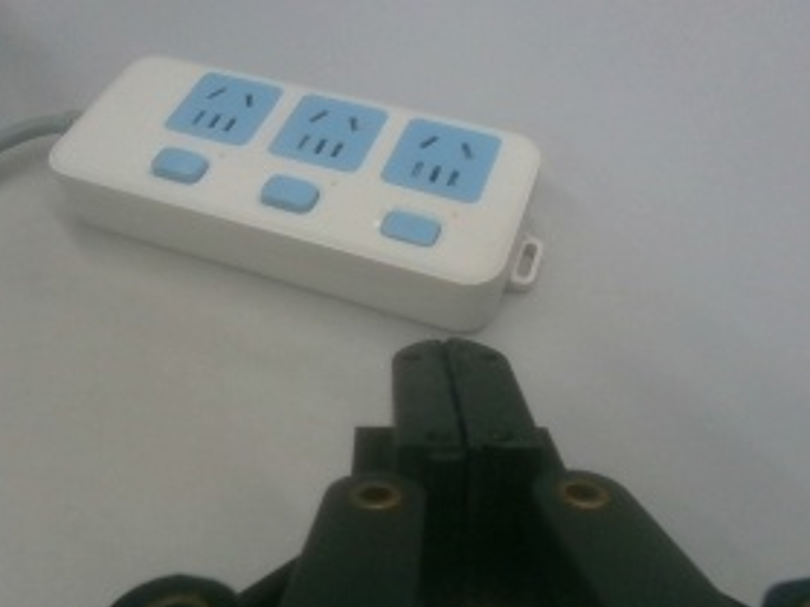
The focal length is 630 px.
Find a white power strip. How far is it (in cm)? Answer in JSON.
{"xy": [355, 196], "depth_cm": 20.8}
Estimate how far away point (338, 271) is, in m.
0.208
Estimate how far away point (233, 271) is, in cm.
23.0
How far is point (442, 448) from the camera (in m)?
0.083
